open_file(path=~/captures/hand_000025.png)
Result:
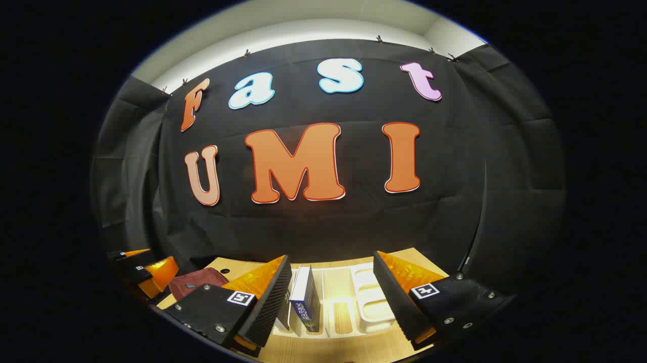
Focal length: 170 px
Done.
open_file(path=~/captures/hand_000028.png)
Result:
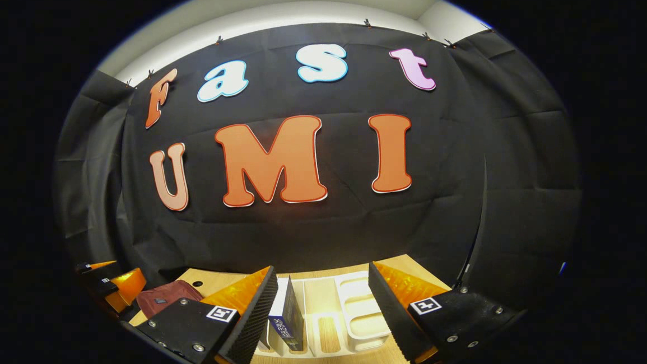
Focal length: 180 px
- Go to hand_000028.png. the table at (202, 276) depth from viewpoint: 603 mm.
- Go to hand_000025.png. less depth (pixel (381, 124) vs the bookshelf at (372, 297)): The bookshelf at (372, 297).
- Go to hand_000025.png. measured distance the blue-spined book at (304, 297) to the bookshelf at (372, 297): 167 mm.
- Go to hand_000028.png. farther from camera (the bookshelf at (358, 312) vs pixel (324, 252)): Pixel (324, 252).
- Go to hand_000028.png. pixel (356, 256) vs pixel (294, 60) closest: Pixel (294, 60).
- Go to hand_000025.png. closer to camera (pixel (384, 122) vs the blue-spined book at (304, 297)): The blue-spined book at (304, 297).
